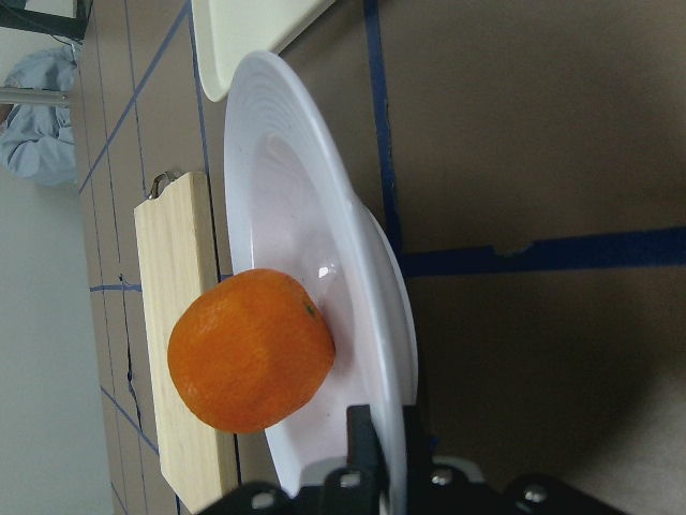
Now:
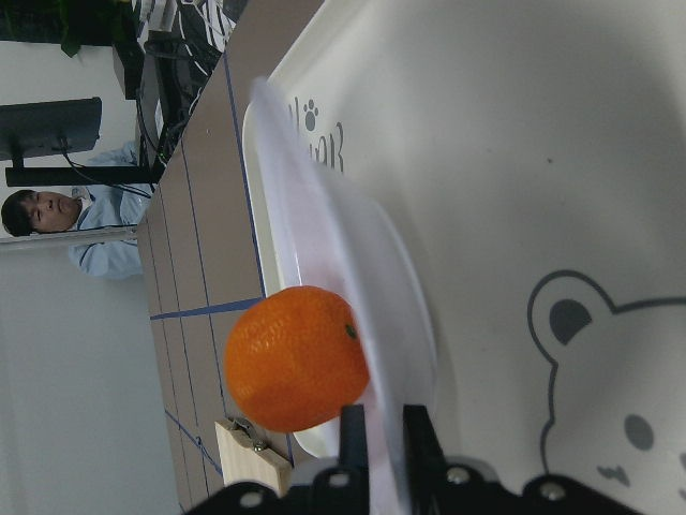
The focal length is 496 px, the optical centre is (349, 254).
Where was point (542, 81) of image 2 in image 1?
out of view
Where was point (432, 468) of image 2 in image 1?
on the gripper
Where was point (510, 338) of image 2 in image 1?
out of view
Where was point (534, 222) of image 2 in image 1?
out of view
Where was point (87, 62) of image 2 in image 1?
out of view
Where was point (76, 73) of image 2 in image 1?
out of view
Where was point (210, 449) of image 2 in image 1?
[131, 270]
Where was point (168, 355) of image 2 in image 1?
[95, 213]
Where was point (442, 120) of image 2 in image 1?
out of view
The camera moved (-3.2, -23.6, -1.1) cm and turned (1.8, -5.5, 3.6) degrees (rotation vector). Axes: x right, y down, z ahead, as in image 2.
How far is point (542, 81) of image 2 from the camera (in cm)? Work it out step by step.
Same point in image 1: out of view, so can't triangulate
Depth by eye ≈ 16.1 cm
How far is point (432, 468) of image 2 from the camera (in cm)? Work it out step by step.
Same point in image 1: it moves with the camera, so can't triangulate
Depth by eye ≈ 11.9 cm
